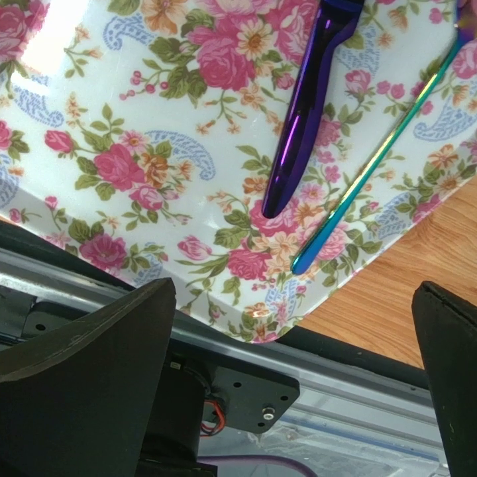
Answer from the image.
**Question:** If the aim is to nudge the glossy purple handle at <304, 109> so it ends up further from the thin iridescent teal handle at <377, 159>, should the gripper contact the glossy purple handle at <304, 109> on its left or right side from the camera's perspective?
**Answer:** right

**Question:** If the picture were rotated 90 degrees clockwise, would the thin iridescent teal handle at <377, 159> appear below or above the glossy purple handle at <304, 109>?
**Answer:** below

